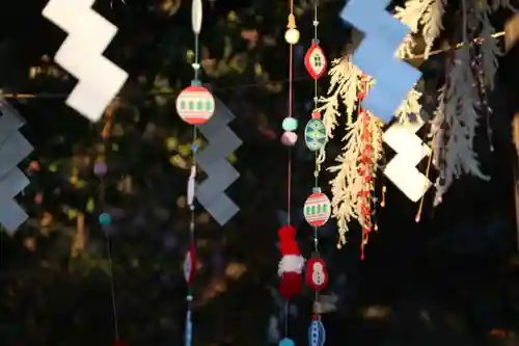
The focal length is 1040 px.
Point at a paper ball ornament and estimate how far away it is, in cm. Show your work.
Position in the image: (195, 105)
Opposite edges: (190, 86), (200, 124)
Size in pixels = √((200 − 190)² + (124 − 86)²) = 39 px
Physical size ≈ 5.0 cm
Distance from the camera = focal length × physical size / size in pixels = 1040 × 5.0 / 39 = 133.3 cm
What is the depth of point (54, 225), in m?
1.839
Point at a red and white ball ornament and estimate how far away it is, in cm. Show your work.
Position in the image: (290, 263)
Opposite edges: (288, 225), (291, 297)
Size in pixels = √((291 − 288)² + (297 − 225)²) = 72 px
Physical size ≈ 10.1 cm
Distance from the camera = focal length × physical size / size in pixels = 1040 × 10.1 / 72 = 145.9 cm
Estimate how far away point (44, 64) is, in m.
1.809
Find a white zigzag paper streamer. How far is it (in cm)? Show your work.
Position in the image: (218, 164)
Opposite edges: (217, 221), (219, 100)
Size in pixels = √((219 − 217)² + (221 − 100)²) = 121 px
Physical size ≈ 18.6 cm
Distance from the camera = focal length × physical size / size in pixels = 1040 × 18.6 / 121 = 159.9 cm
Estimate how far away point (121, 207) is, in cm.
184.0
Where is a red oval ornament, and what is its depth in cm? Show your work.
Position in the image: (190, 264)
Opposite edges: (188, 285), (192, 243)
Size in pixels = √((192 − 188)² + (285 − 243)²) = 42 px
Physical size ≈ 5.6 cm
Distance from the camera = focal length × physical size / size in pixels = 1040 × 5.6 / 42 = 138.7 cm
